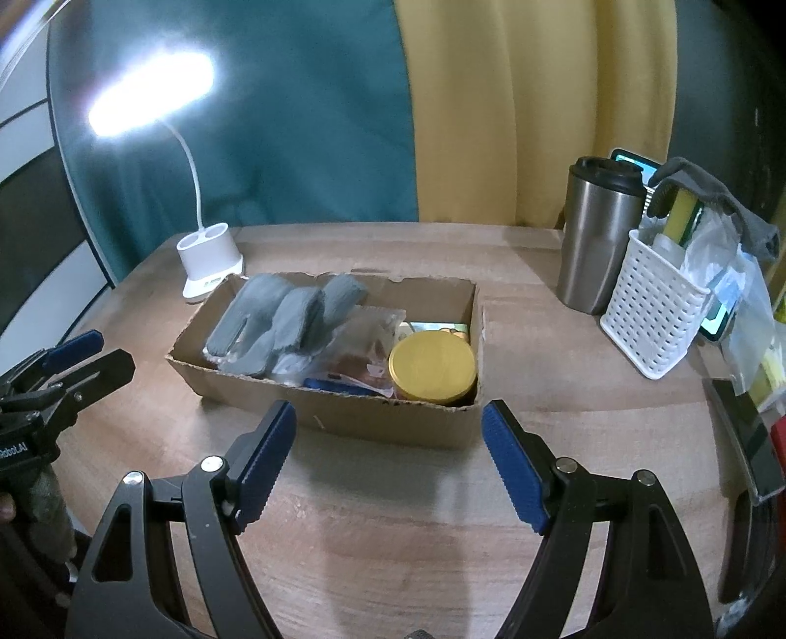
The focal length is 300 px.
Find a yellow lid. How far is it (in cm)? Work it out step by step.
Pixel: (432, 367)
Opposite edges: (388, 367), (476, 367)
Size in the image = 476 - 388 = 88 px
True size ~ 5.5 cm
Depth = focal length * true size / size in the image = 300 * 5.5 / 88 = 18.8 cm
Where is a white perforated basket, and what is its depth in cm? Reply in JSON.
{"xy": [648, 318], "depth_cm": 20.4}
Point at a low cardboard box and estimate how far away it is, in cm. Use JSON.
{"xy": [427, 298], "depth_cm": 26.0}
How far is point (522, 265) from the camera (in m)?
0.376
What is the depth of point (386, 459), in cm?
20.7
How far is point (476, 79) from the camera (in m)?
0.290
